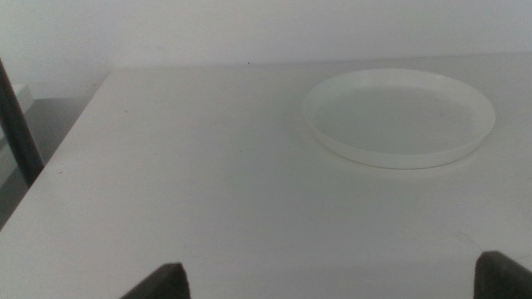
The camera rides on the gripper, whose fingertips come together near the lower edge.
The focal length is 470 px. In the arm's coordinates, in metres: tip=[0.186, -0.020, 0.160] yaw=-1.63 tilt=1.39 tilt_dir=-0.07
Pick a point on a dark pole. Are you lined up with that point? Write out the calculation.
Dark pole: pixel (3, 97)
Going straight down, the gripper lands: below the picture
Error right in the picture ≈ -0.252 m
Error up in the picture ≈ 0.266 m
Picture right, in the arm's axes = (cos(yaw), sin(yaw)) = (cos(-1.63), sin(-1.63)) = (-0.059, -0.998)
Picture up, in the arm's axes = (-sin(yaw), cos(yaw)) = (0.998, -0.059)
Move = error right × picture right + error up × picture up = -0.252 × (-0.059, -0.998) + 0.266 × (0.998, -0.059) = (0.280, 0.236) m
Target = tip + move = (0.186, -0.020) + (0.280, 0.236) = (0.466, 0.216) m
Length of the move = √(0.280² + 0.236²) = 0.366 m
Lined up (within 0.02 m)? 0.366 ≥ 0.02, so no
